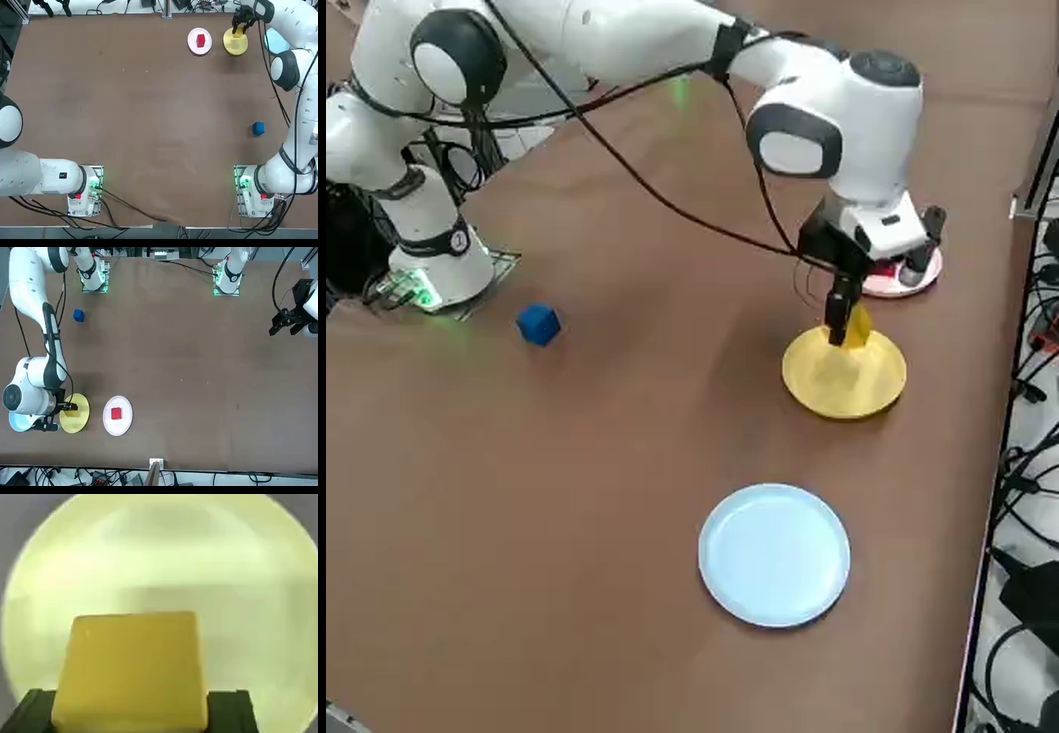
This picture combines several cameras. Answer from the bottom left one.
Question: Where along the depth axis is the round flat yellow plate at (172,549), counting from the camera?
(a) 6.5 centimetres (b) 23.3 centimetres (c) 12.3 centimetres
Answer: (b)

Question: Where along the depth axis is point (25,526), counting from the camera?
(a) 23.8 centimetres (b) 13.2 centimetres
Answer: (a)

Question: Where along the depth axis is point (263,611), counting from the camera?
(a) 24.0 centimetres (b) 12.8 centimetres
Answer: (a)

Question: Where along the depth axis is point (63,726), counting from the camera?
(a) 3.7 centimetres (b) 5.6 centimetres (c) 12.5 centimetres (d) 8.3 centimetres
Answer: (c)

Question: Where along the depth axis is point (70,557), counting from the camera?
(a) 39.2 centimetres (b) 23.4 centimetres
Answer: (b)

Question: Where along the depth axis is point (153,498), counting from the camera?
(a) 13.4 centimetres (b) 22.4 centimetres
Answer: (b)

